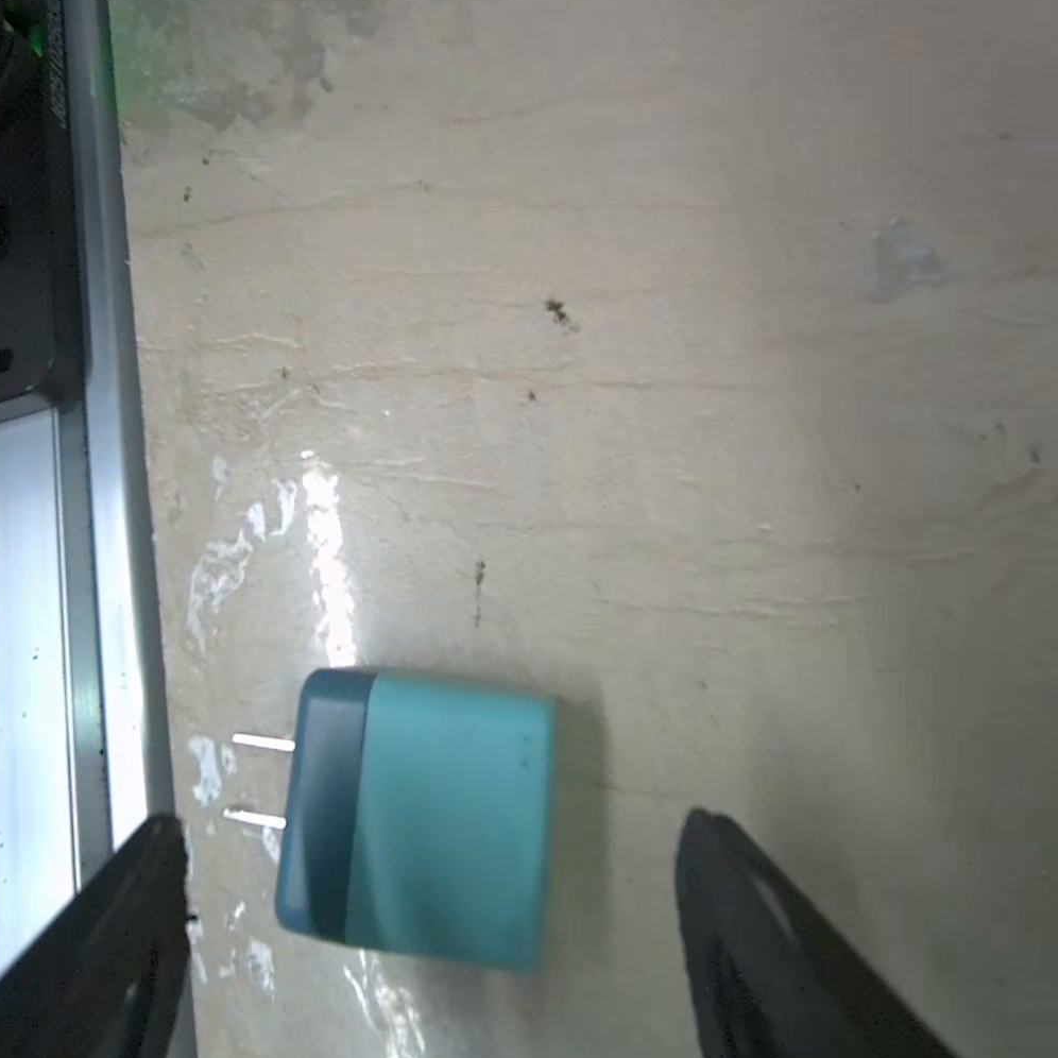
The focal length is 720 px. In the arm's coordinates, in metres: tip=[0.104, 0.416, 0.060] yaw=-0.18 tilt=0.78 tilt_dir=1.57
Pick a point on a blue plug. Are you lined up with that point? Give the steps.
Blue plug: at (422, 816)
Where the gripper would land if lowered straight down: (465, 829)
Error right in the image ≈ -0.007 m
Error up in the image ≈ 0.002 m
Image right, in the arm's axes = (cos(yaw), sin(yaw)) = (cos(-0.18), sin(-0.18)) = (0.984, -0.179)
Image up, in the arm's axes = (-sin(yaw), cos(yaw)) = (0.179, 0.984)
Move = error right × image right + error up × image up = -0.007 × (0.984, -0.179) + 0.002 × (0.179, 0.984) = (-0.007, 0.003) m
New position = tip + move = (0.104, 0.416) + (-0.007, 0.003) = (0.097, 0.419) m
Length of the move = √((-0.007)² + 0.003²) = 0.008 m
Lined up (within 0.02 m)? 0.008 < 0.02, so yes
